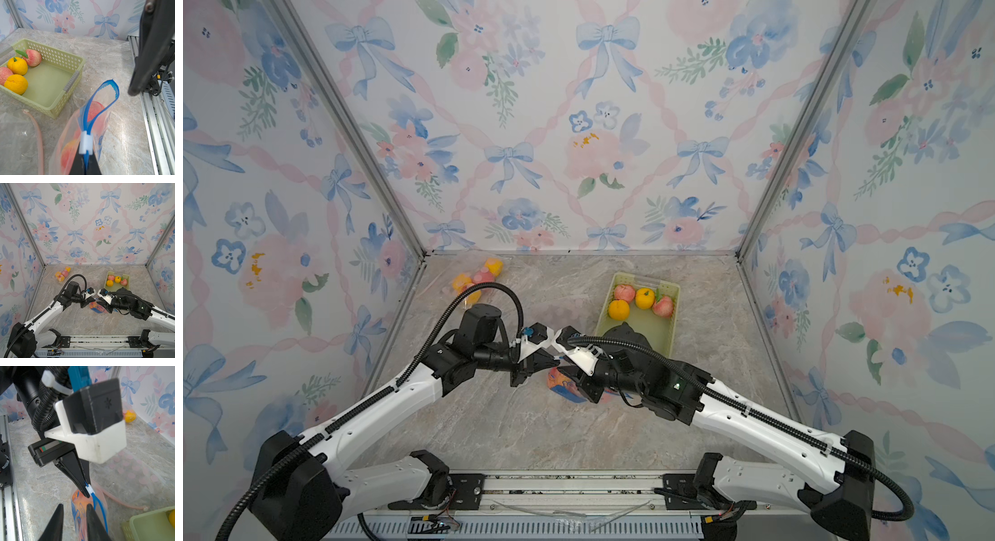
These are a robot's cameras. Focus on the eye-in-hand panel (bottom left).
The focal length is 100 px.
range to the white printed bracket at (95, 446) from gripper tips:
6.6 cm
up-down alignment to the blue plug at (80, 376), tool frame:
10.0 cm up
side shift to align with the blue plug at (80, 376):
0.2 cm to the right
